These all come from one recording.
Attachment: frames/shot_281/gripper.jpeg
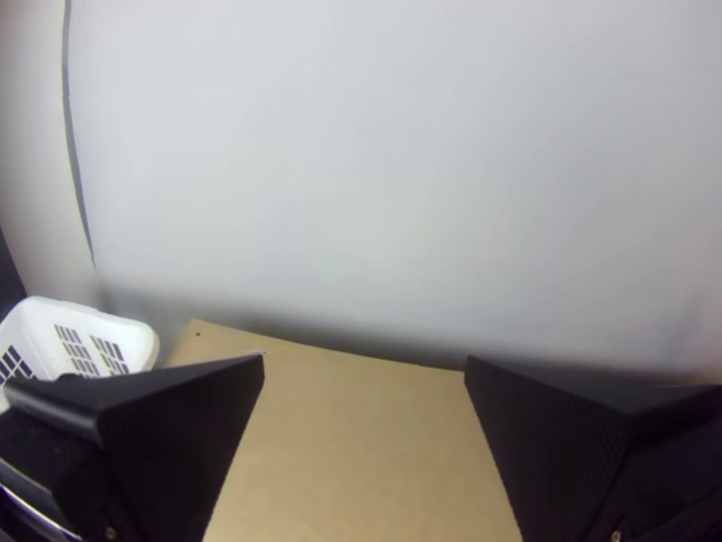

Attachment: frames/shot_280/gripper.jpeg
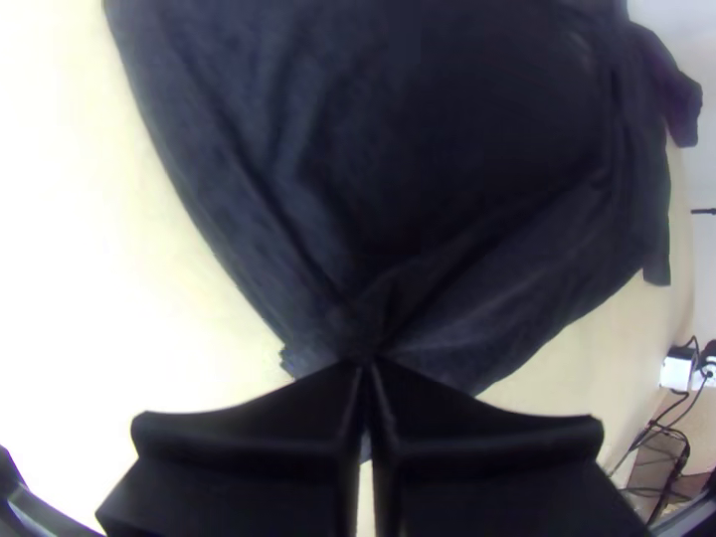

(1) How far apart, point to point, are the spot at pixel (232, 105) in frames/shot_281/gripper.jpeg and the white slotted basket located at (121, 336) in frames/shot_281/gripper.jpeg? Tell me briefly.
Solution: Approximately 374 mm.
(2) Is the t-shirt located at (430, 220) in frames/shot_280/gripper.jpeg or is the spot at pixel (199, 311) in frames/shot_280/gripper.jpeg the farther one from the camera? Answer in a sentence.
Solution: The more distant is the t-shirt located at (430, 220) in frames/shot_280/gripper.jpeg.
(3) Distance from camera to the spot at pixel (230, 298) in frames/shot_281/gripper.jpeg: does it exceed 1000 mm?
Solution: no
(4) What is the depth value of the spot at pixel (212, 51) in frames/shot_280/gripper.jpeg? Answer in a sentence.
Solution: I'd estimate 136 mm.
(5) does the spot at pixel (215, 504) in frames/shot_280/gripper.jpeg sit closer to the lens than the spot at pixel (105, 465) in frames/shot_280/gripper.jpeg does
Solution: yes
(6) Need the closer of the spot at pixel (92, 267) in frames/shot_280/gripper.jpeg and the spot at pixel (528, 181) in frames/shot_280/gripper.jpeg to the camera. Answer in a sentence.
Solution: The nearer one is the spot at pixel (92, 267) in frames/shot_280/gripper.jpeg.
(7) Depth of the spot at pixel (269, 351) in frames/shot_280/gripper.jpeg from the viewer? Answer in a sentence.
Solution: That's 141 mm.
